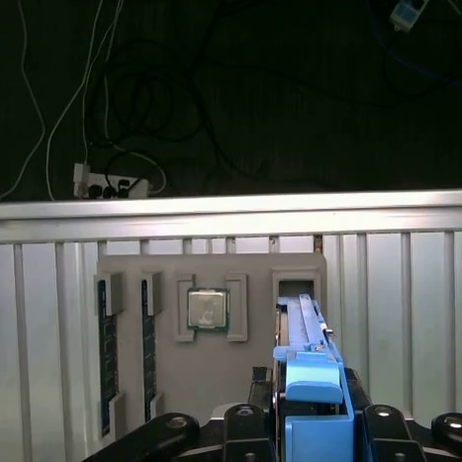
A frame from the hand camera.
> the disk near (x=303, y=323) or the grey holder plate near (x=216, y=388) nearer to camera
The disk.
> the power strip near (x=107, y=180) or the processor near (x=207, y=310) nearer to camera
The processor.
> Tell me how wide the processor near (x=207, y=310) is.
About 3.5 cm.
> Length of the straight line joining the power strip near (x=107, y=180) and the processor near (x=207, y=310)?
About 98.9 cm.
